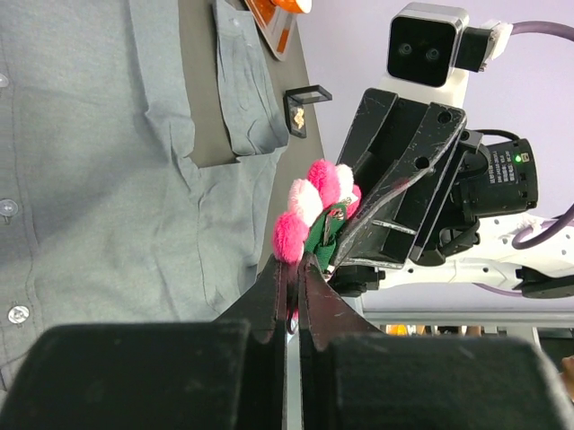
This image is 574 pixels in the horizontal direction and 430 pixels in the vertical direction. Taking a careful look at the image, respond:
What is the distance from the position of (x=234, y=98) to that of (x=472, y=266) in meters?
0.415

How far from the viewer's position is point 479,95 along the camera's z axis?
2.246 ft

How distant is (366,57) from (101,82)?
0.592 m

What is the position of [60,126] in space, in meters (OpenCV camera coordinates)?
(-0.182, -0.071, 0.282)

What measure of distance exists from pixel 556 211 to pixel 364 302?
0.470 metres

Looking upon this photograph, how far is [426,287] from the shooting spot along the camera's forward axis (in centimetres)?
84.1

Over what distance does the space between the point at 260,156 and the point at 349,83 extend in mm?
385

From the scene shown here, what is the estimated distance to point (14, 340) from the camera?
238 mm

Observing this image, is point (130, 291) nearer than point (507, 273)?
Yes

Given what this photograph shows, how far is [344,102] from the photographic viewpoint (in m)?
0.792

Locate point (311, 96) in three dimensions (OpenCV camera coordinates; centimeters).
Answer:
(4.6, -22.5, 66.5)

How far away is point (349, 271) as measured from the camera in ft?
1.724

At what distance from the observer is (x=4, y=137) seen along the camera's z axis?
0.245 meters

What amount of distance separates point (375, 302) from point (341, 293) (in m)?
0.397

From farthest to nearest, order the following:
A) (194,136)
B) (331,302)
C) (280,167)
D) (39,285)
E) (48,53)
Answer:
(280,167), (194,136), (48,53), (39,285), (331,302)

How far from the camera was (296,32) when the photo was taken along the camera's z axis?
769 mm

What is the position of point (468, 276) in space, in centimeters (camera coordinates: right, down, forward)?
(25.7, 8.6, 48.9)

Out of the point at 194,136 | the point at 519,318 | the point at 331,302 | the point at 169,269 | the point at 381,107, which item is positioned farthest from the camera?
the point at 519,318

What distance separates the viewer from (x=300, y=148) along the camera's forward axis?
0.712m

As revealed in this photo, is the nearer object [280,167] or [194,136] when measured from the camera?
[194,136]

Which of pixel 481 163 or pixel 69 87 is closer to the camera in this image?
pixel 481 163

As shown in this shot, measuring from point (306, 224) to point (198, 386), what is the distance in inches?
4.03

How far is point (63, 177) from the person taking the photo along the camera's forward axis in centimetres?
27.9
